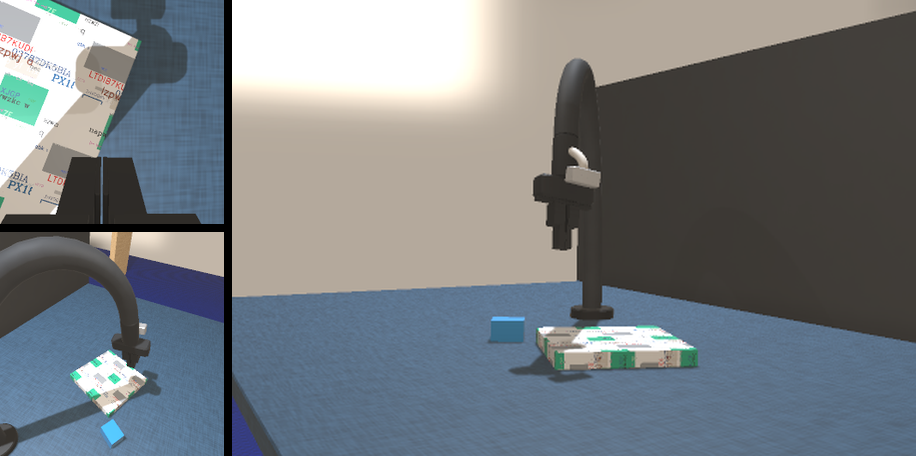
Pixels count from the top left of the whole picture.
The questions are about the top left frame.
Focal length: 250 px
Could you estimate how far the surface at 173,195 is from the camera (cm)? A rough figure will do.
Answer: It's about 28 centimeters away.
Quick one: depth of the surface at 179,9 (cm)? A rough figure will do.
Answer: The depth is 27 centimeters.
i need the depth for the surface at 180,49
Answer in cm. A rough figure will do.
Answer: About 27 centimeters.
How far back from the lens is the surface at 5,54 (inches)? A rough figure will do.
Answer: 9 inches, roughly.
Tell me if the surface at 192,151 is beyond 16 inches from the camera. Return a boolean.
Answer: False
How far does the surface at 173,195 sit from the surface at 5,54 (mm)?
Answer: My estimate is 225 millimeters.
